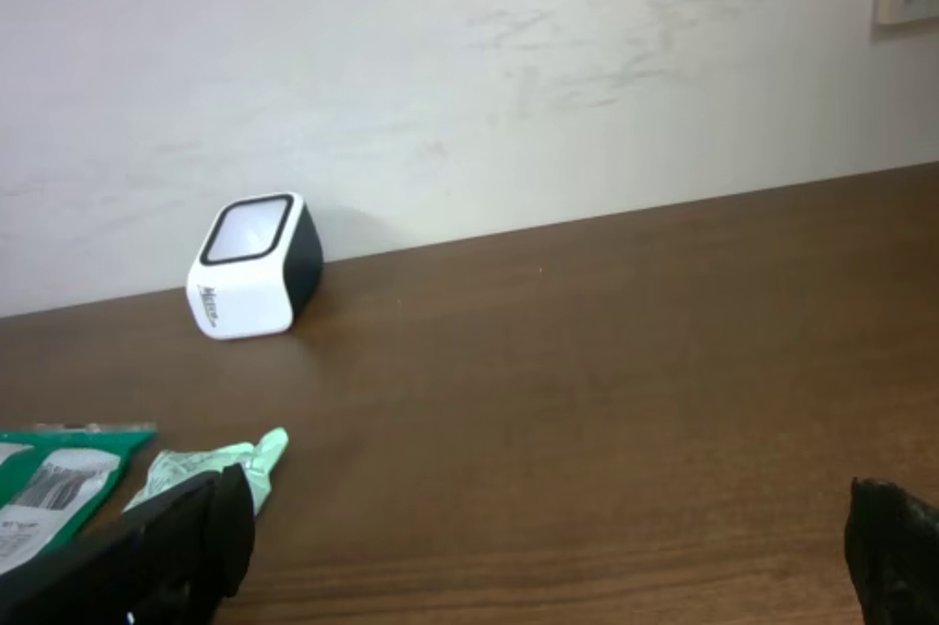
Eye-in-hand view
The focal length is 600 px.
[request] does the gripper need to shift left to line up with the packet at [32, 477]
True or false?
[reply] true
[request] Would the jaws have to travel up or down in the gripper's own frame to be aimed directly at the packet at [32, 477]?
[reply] down
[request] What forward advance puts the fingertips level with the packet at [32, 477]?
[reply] 8.4 in
